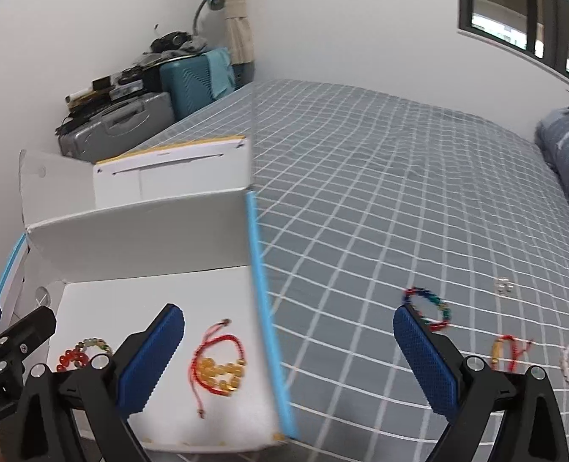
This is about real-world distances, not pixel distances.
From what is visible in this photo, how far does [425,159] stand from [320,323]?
57.7 cm

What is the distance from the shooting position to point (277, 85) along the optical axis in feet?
3.52

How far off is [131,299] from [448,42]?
1276mm

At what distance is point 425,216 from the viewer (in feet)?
1.43

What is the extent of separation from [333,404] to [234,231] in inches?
8.44

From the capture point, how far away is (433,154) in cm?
65.4

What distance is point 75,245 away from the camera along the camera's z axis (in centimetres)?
26.3

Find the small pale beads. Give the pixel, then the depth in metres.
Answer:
(502, 287), 0.290 metres

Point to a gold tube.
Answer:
(508, 351)

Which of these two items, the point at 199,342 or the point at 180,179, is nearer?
the point at 199,342

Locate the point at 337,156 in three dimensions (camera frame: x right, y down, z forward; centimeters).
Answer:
(13.2, -18.7, 62.2)

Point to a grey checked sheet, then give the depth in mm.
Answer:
(390, 180), 535 mm

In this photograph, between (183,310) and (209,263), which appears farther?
(209,263)

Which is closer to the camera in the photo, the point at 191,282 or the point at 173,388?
the point at 173,388

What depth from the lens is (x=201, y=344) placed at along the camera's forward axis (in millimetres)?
253

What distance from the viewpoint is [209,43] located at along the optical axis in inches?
40.87

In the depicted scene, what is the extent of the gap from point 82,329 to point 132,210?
0.19 m

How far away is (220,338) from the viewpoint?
261mm

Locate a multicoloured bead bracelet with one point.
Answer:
(428, 308)

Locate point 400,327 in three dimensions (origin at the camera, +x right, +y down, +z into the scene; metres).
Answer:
(0.050, 0.042, 0.101)

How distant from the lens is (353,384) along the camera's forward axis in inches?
8.70
